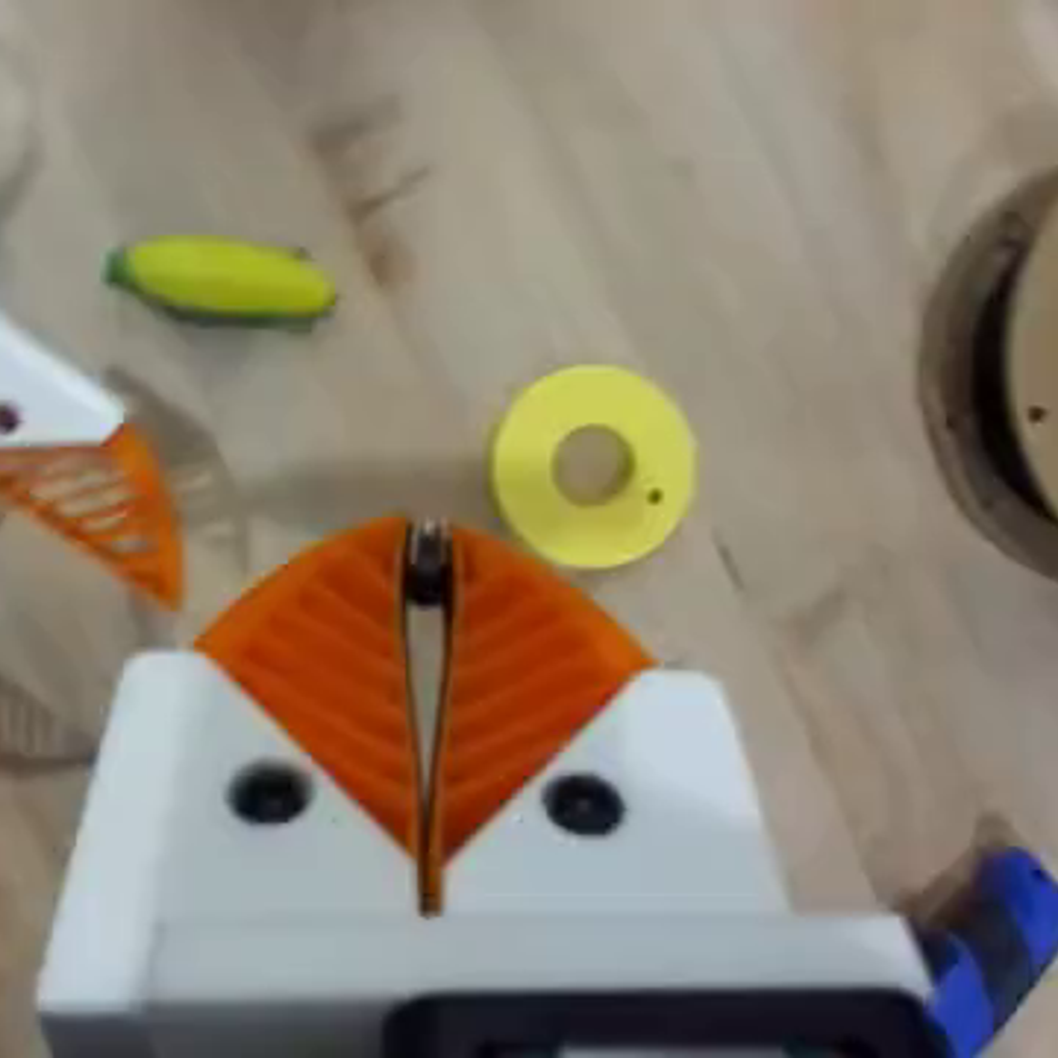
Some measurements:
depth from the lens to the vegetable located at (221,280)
~17.1 in.
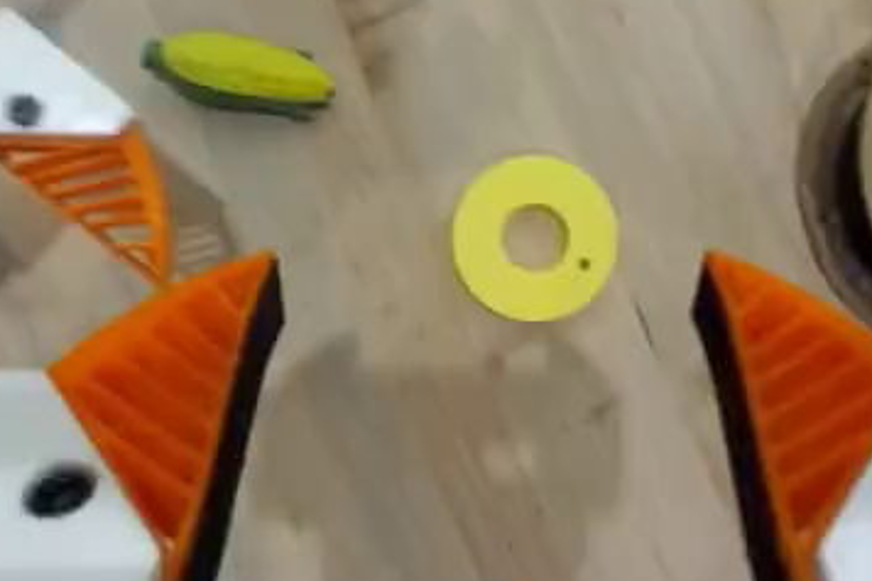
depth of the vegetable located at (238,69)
~17.5 in.
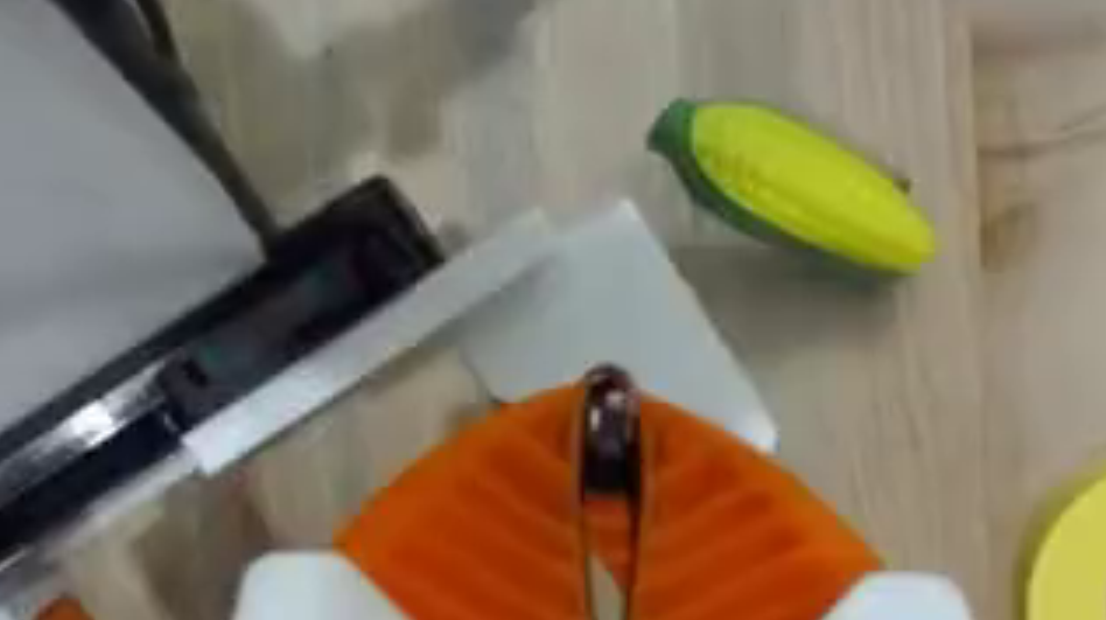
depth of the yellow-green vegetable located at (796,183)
~14.7 in.
